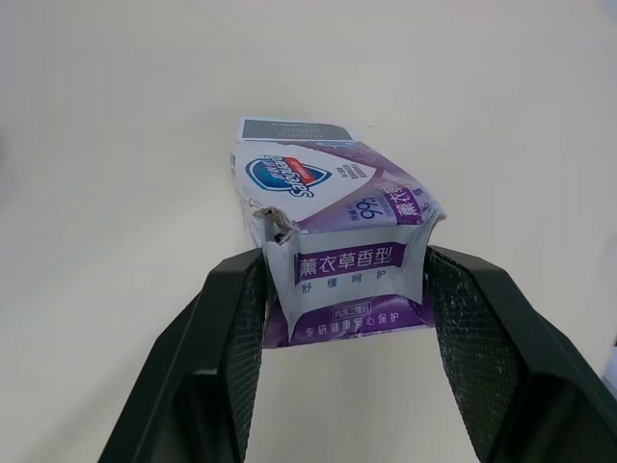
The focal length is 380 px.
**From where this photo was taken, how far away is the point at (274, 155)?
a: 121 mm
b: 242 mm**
a

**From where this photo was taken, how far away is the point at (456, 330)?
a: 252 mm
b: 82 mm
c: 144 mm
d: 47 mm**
b

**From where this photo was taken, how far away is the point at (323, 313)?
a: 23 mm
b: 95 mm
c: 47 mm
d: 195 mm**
b

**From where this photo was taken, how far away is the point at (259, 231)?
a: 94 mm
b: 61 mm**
a

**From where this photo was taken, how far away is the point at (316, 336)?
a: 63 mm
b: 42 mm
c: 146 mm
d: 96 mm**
d

